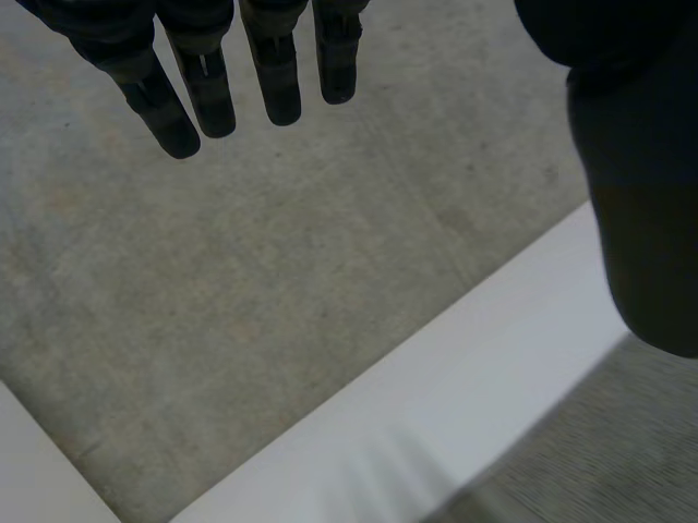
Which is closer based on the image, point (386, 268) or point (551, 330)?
point (551, 330)

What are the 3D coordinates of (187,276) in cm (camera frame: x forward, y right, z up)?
(56.0, -21.3, -1.5)

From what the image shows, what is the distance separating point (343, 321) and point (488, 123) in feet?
1.22

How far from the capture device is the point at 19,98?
51.2cm

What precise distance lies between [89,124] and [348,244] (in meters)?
0.36

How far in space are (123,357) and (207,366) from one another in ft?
0.34

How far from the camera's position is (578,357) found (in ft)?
1.18

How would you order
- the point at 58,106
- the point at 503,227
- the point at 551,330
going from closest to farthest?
the point at 551,330 → the point at 58,106 → the point at 503,227

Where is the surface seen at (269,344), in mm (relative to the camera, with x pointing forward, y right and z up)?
(585, -109, -109)

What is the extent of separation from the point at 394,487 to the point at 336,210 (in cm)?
36.6

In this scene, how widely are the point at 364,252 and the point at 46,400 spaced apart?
1.469ft

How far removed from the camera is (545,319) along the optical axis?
44.3cm

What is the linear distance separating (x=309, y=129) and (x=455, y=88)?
0.23m

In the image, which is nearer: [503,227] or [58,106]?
[58,106]

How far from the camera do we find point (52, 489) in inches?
18.50

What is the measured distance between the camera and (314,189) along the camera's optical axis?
0.59 m

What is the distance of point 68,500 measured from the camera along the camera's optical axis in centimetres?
47.7

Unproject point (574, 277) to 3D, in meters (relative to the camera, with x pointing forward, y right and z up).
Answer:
(0.490, 0.258, -0.014)

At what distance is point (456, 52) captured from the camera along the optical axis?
25.11 inches

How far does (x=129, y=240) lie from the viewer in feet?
1.78

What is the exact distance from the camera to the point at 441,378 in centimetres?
46.4

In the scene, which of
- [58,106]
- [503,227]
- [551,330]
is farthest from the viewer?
[503,227]
